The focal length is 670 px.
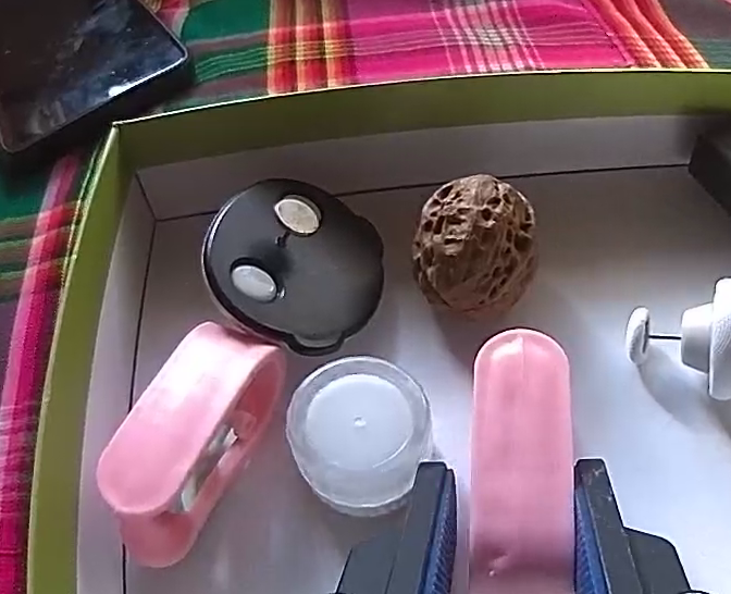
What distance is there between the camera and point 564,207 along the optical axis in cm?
15.6

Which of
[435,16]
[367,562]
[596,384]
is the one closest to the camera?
[367,562]

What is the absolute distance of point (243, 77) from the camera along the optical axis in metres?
0.202

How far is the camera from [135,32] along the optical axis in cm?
21.7

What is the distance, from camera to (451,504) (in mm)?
105

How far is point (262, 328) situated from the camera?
0.408 feet

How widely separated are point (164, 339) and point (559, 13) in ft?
0.557

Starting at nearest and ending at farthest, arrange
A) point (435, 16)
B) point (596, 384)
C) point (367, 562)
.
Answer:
point (367, 562), point (596, 384), point (435, 16)

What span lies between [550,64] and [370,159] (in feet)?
0.252

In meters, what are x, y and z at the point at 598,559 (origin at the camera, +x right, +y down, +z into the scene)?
(0.031, 0.037, 0.084)

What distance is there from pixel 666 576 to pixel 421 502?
40 mm

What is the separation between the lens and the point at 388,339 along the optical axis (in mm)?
138

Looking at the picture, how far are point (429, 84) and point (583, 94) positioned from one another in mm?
37

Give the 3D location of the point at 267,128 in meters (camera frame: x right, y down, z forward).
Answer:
(-0.024, -0.038, 0.150)

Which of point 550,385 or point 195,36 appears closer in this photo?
point 550,385

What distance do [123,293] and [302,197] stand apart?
0.147 feet

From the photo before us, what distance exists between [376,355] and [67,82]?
0.150 m

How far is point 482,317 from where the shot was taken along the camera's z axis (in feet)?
0.448

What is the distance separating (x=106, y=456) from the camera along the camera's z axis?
0.345ft

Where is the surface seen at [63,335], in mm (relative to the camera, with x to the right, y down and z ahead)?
(-54, 6, 110)

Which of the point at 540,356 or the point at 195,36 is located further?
the point at 195,36

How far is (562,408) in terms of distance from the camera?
4.32 inches

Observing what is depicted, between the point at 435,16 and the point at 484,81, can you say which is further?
the point at 435,16
